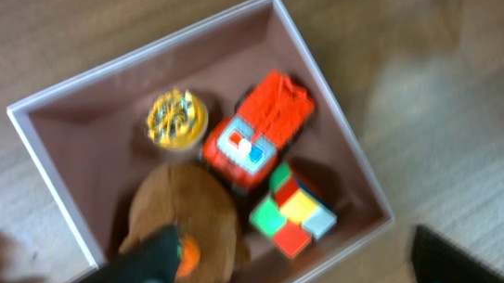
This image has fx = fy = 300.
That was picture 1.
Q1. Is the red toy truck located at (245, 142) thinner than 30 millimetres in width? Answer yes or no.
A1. No

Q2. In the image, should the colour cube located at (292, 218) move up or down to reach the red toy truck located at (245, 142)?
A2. Up

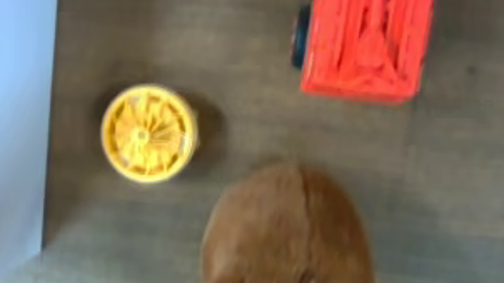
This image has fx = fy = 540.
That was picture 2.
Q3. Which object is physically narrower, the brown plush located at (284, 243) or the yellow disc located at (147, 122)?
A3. The yellow disc

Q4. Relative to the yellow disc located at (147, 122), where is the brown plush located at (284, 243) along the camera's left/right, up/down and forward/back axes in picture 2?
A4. Right by 63 millimetres, down by 56 millimetres, back by 68 millimetres

